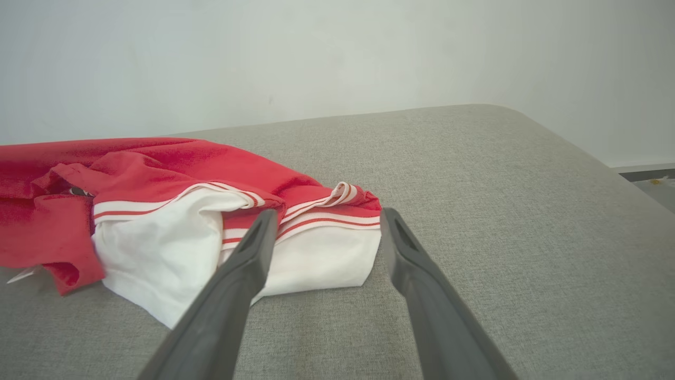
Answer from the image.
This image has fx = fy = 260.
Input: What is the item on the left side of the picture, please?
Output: A crumpled red and white garment
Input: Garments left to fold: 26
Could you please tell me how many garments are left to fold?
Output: 26 garments
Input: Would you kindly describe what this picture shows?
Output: Two grey gripper fingers reach towards a crumpled red and white piece of clothing with striped trim, lying on a grey surface in front of a pale wall.
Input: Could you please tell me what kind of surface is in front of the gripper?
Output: A grey, fabric-like surface
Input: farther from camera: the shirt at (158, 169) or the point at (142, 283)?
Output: I'd go with the shirt at (158, 169).
